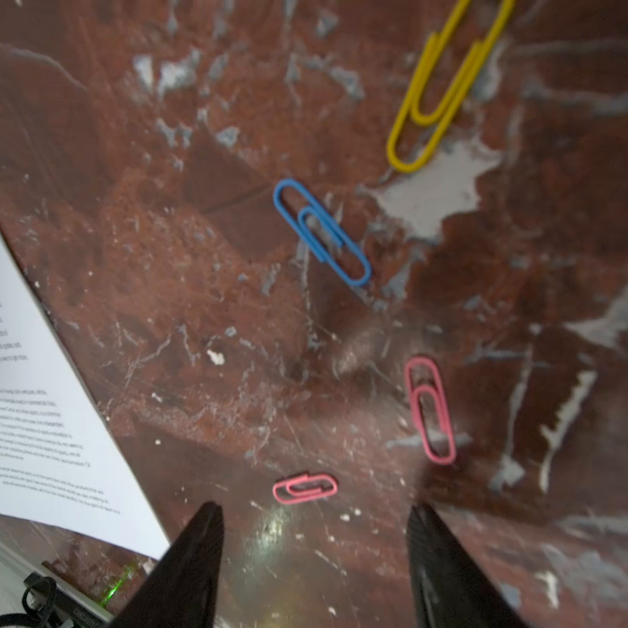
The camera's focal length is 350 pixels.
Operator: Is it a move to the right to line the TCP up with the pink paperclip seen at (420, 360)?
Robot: Yep.
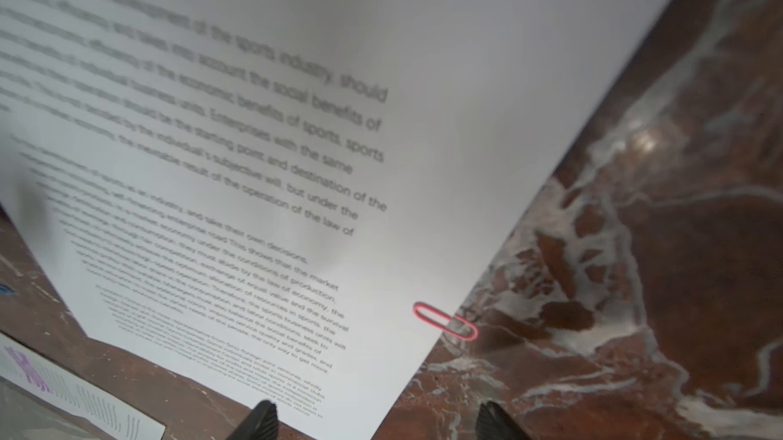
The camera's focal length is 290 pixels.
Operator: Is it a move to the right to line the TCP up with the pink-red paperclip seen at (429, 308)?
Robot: Yep.
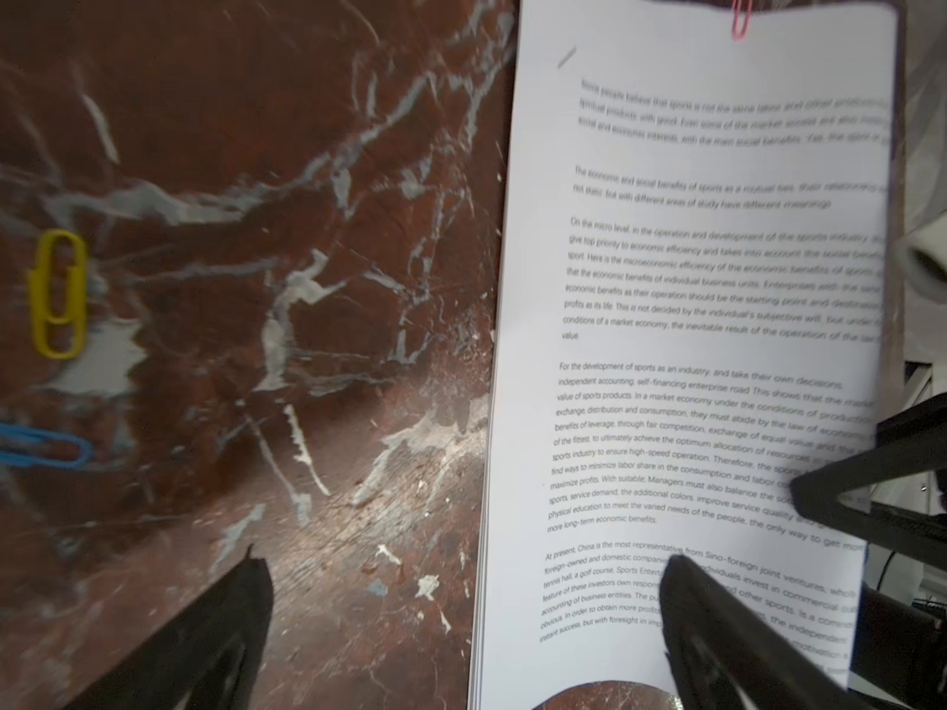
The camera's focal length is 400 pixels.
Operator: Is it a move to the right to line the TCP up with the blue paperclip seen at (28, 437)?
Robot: Nope.
